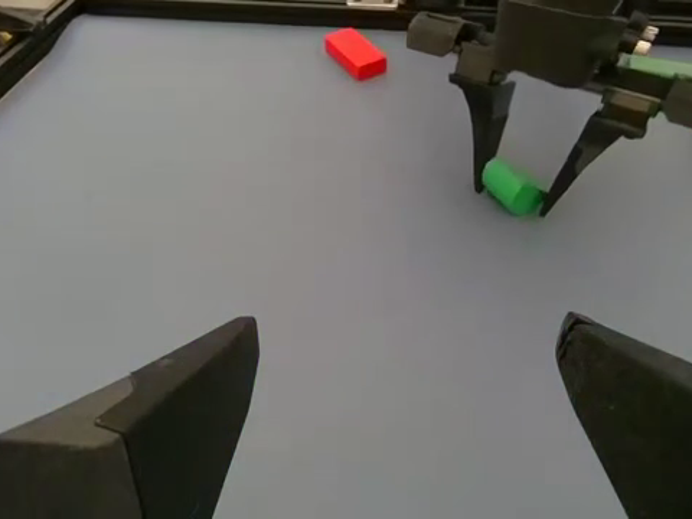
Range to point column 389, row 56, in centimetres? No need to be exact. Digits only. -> 44
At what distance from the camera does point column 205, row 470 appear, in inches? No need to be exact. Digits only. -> 3
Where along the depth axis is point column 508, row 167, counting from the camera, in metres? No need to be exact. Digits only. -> 0.30
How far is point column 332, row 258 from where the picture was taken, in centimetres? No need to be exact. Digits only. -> 29
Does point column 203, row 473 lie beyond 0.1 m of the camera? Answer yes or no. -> No.
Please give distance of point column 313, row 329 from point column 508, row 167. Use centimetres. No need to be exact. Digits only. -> 17
